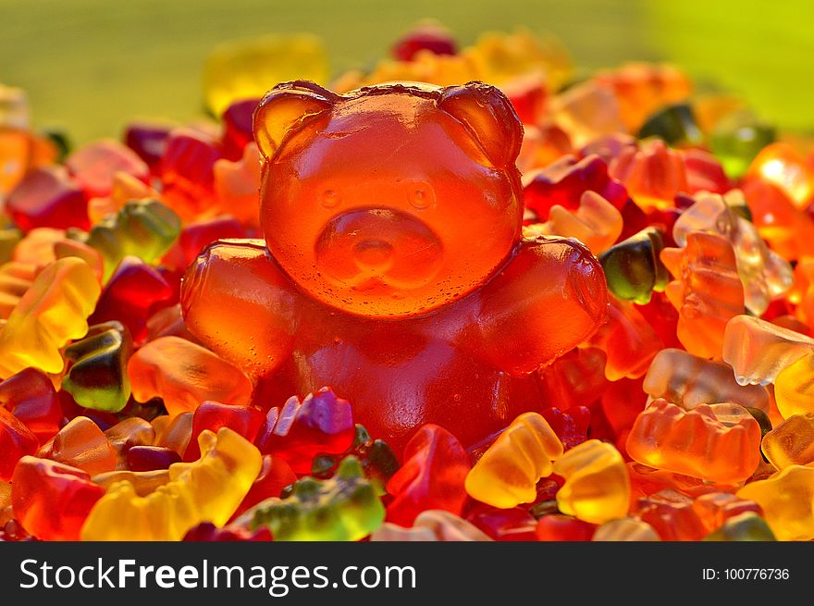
Between the large orange gummy bear at pixel (393, 263) and the yellow gummy bear at pixel (179, 494), the distance is 3.4 cm.
The actual length of the yellow gummy bear at pixel (179, 494) is close to 2.1 cm.
